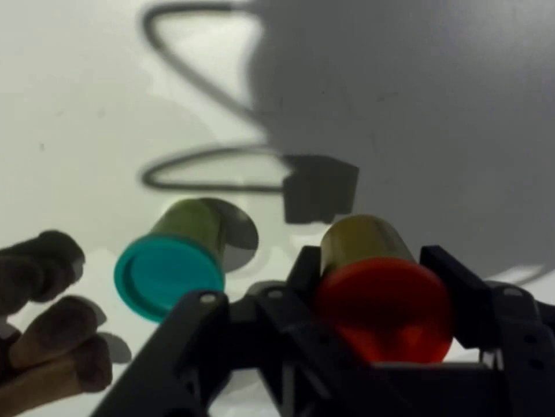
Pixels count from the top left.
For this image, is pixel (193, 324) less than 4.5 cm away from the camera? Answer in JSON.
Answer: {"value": false}
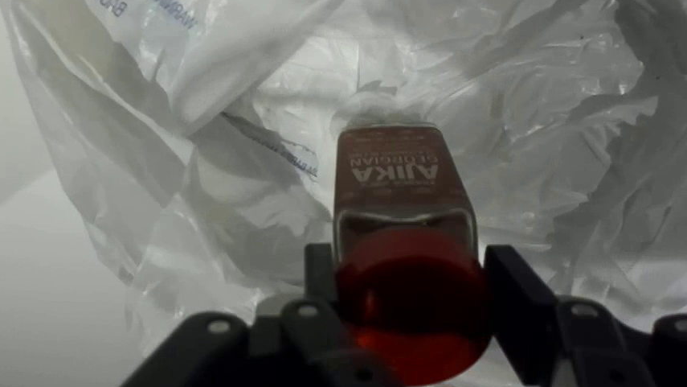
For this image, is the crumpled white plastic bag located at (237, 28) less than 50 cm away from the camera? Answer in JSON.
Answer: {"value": true}
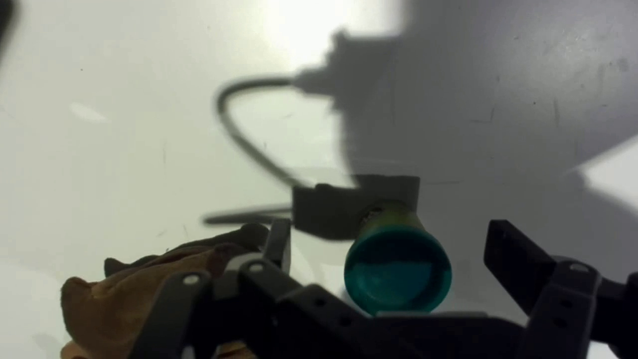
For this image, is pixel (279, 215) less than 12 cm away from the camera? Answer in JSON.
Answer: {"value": false}
